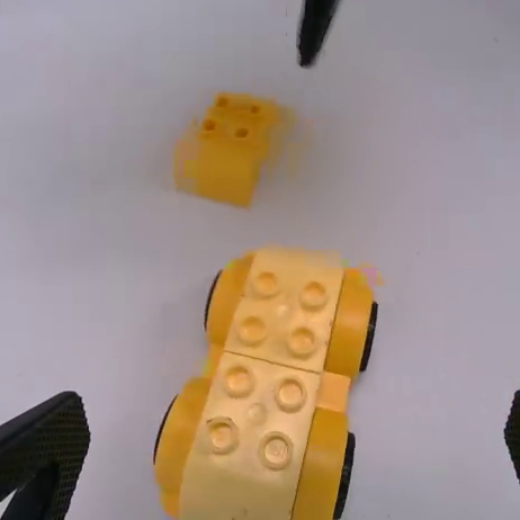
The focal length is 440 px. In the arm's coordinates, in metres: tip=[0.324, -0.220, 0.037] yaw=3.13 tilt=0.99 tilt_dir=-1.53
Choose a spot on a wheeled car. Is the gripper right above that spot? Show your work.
Wheeled car: at (263, 367)
Going straight down, the gripper lands at: (308, 436)
Offset right in the image ≈ -0.013 m
Offset up in the image ≈ 0.020 m
Image right, in the arm's axes = (cos(yaw), sin(yaw)) = (cos(3.13), sin(3.13)) = (-1.000, 0.012)
Image up, in the arm's axes = (-sin(yaw), cos(yaw)) = (-0.012, -1.000)
Move = offset right × image right + offset up × image up = -0.013 × (-1.000, 0.012) + 0.020 × (-0.012, -1.000) = (0.013, -0.020) m
New position = tip + move = (0.324, -0.220) + (0.013, -0.020) = (0.337, -0.240) m
Length of the move = √(0.013² + (-0.020)²) = 0.024 m
Lined up (within 0.02 m)? 0.024 ≥ 0.02, so no
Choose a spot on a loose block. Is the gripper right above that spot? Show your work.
Loose block: at (225, 150)
Going straight down, the gripper lands at: (308, 436)
Offset right in the image ≈ -0.036 m
Offset up in the image ≈ 0.124 m
Image right, in the arm's axes = (cos(yaw), sin(yaw)) = (cos(3.13), sin(3.13)) = (-1.000, 0.012)
Image up, in the arm's axes = (-sin(yaw), cos(yaw)) = (-0.012, -1.000)
Move = offset right × image right + offset up × image up = -0.036 × (-1.000, 0.012) + 0.124 × (-0.012, -1.000) = (0.035, -0.124) m
New position = tip + move = (0.324, -0.220) + (0.035, -0.124) = (0.359, -0.344) m
Length of the move = √(0.035² + (-0.124)²) = 0.129 m
Lined up (within 0.02 m)? 0.129 ≥ 0.02, so no
